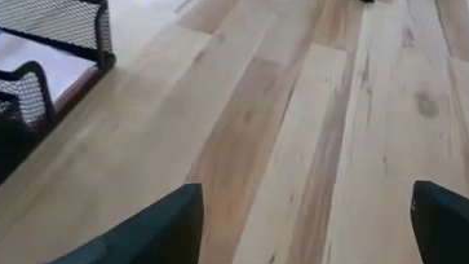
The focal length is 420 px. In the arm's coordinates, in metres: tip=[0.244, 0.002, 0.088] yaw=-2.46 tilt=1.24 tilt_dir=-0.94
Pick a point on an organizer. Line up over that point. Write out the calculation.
Organizer: pixel (56, 17)
Spot straight below the gripper: below the image
Gap right in the image: about -0.165 m
Gap up in the image: about 0.219 m
Image right, in the arm's axes = (cos(yaw), sin(yaw)) = (cos(-2.46), sin(-2.46)) = (-0.777, -0.630)
Image up, in the arm's axes = (-sin(yaw), cos(yaw)) = (0.630, -0.777)
Move = gap right * image right + gap up * image up = -0.165 * (-0.777, -0.630) + 0.219 * (0.630, -0.777) = (0.266, -0.066) m
Target = tip + move = (0.244, 0.002) + (0.266, -0.066) = (0.510, -0.064) m
Length of the move = sqrt(0.266^2 + (-0.066)^2) = 0.274 m
Lined up before moving (within 0.02 m)? 0.274 >= 0.02, so no
